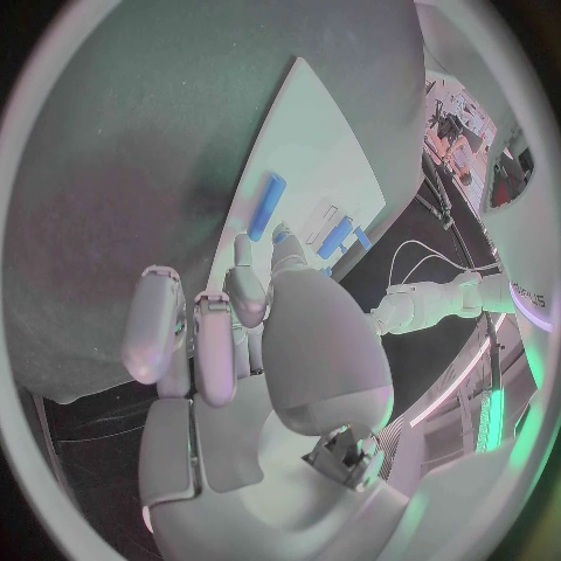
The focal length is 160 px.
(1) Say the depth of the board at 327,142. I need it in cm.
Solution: 11.7 cm
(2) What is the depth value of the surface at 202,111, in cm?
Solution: 6.1 cm
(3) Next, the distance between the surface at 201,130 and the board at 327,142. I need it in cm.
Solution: 10.6 cm
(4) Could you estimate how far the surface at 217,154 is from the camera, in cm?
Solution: 8.6 cm
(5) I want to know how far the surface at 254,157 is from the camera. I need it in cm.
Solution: 9.6 cm
